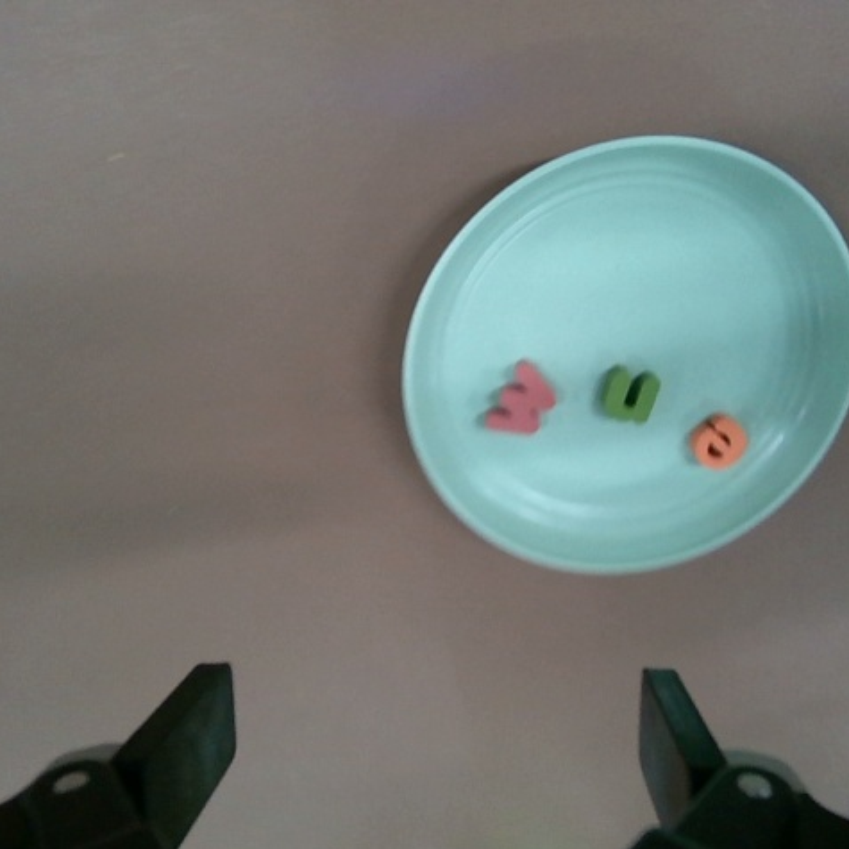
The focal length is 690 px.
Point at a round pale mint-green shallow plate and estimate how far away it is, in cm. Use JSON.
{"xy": [635, 215], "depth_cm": 28.6}
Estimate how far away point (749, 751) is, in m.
0.443
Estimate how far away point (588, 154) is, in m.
0.252
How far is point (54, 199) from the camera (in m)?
0.272
